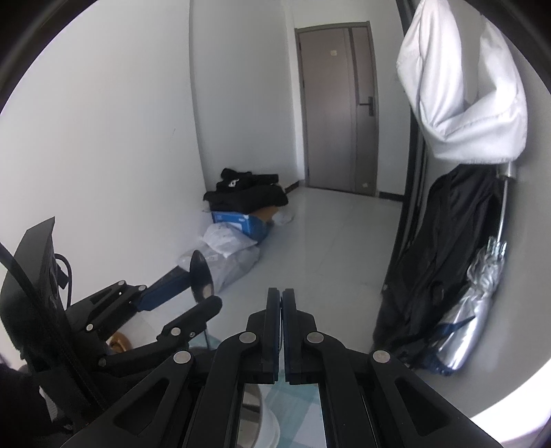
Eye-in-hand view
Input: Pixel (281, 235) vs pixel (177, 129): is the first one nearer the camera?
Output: no
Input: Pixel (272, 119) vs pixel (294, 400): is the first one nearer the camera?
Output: no
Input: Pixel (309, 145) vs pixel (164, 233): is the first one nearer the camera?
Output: no
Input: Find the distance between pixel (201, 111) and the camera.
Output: 108.5 centimeters
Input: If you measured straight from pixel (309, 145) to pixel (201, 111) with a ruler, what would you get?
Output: 145.6 centimeters
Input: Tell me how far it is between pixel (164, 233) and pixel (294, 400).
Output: 108.5 centimeters
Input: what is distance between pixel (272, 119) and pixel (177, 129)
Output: 105.7 centimeters
